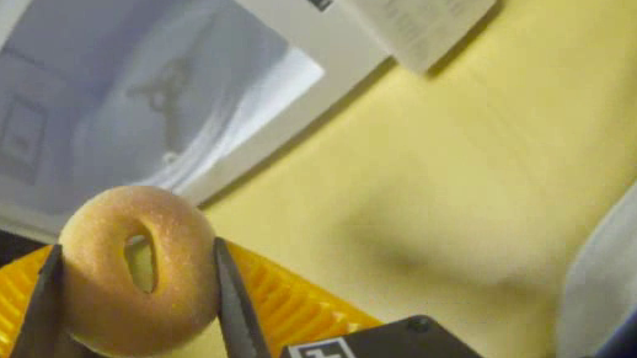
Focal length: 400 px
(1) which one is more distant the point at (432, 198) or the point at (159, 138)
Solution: The point at (159, 138).
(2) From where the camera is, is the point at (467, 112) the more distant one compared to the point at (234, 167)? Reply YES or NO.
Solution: NO.
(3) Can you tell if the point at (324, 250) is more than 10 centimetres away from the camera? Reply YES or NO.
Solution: YES.
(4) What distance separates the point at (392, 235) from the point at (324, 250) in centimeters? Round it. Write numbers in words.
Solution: Five centimetres.
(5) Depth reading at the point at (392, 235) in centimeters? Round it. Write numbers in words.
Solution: Twenty-three centimetres.
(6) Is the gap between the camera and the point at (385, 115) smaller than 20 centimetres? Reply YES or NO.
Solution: NO.
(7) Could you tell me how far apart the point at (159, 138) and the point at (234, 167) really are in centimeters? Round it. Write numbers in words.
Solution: Seven centimetres.
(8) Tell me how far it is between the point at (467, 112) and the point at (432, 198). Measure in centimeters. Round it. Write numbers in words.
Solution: Six centimetres.
